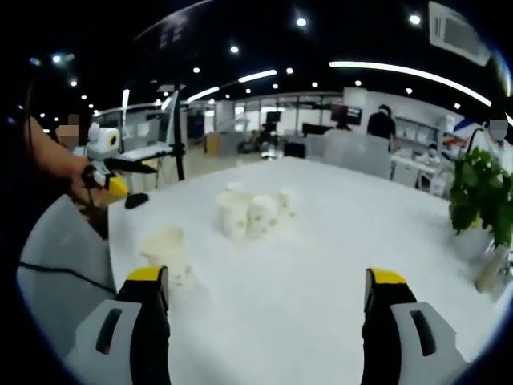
100mm of clearance, enough for the paper cup at x=262, y=216?

yes

What does the paper cup at x=262, y=216 measure lengthwise in mm?

In real life, the paper cup at x=262, y=216 is about 79mm long.

